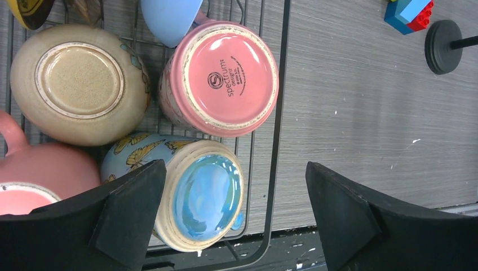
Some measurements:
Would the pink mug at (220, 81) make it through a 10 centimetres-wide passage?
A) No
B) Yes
B
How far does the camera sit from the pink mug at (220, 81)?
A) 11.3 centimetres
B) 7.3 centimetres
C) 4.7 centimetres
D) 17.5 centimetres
D
